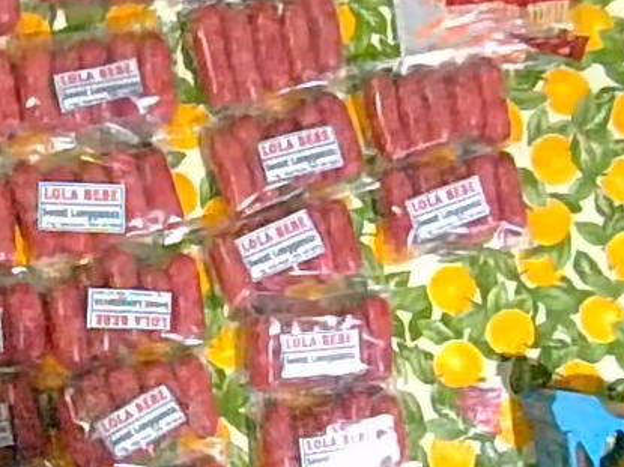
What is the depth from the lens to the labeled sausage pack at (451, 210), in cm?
78.1
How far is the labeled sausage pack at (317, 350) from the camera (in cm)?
76.5
